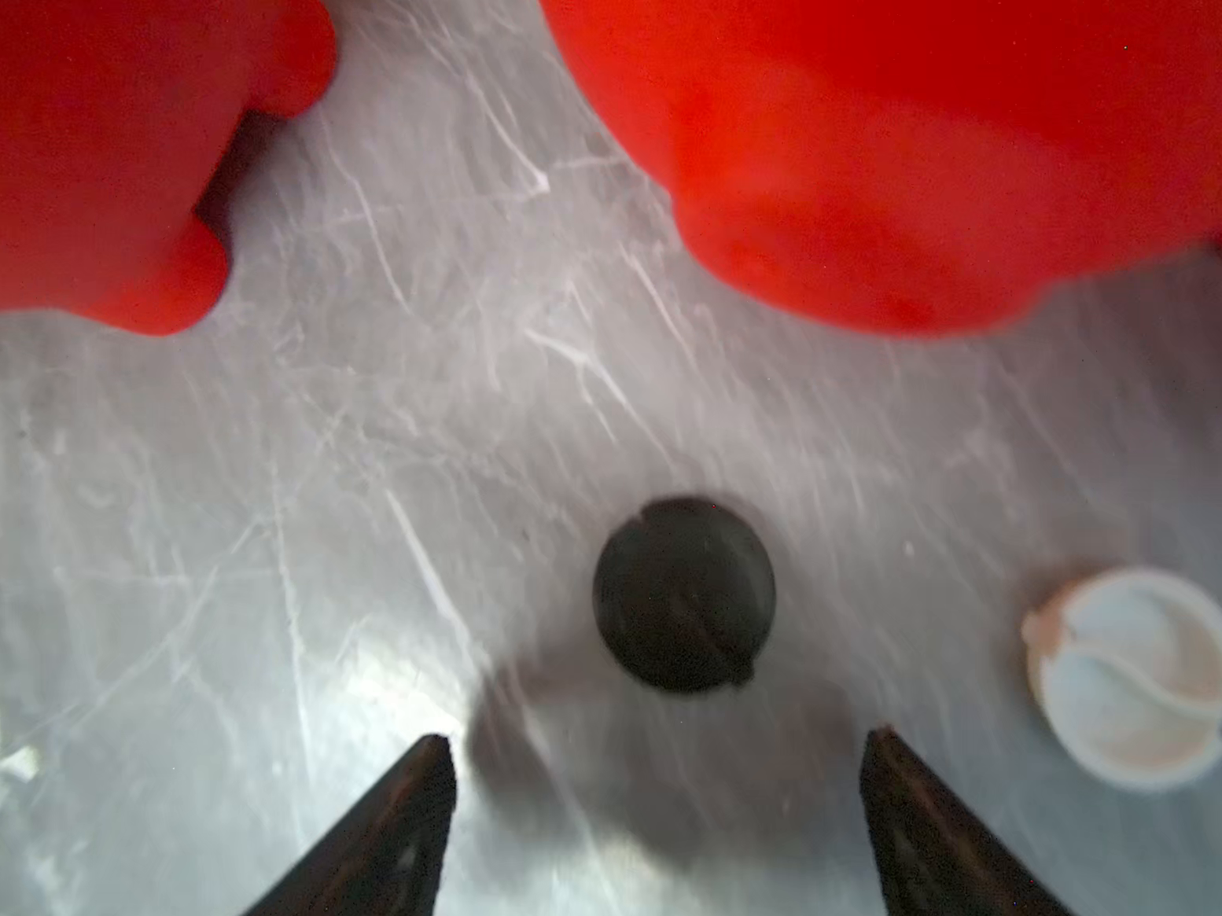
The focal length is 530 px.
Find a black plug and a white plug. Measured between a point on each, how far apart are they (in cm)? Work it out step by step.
Black plug: at (682, 594), depth ≈ 9.8 cm
White plug: at (1136, 678), depth ≈ 9.5 cm
Difference across the image ≈ 8.3 cm
Depth difference = 9.8 − 9.5 = 0.3 cm
Total distance = √(difference across the image² + depth difference²) = √(8.3² + 0.3²) = 8.3 cm
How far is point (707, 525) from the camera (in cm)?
9.8
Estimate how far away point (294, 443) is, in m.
0.11
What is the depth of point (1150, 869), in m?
0.10
